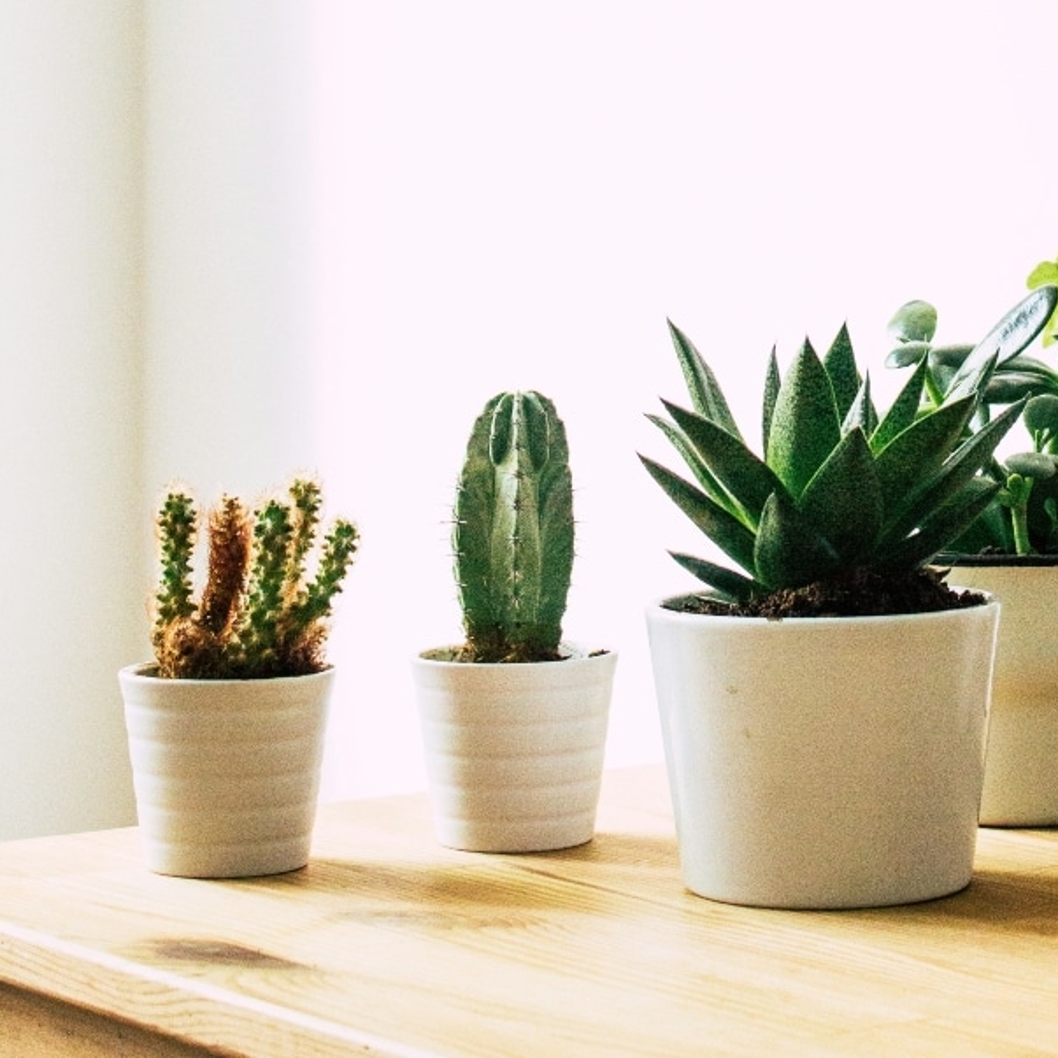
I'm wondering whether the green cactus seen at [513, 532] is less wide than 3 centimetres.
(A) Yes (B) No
(B)
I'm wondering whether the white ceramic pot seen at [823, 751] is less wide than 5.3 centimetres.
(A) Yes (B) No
(B)
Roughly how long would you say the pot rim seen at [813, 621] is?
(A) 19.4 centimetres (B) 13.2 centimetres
(B)
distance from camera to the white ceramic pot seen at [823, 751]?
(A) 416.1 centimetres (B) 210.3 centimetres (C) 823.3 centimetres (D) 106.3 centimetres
(D)
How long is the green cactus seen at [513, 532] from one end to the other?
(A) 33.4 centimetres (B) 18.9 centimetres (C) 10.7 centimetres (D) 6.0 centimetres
(C)
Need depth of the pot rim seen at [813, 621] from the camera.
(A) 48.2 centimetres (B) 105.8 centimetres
(B)
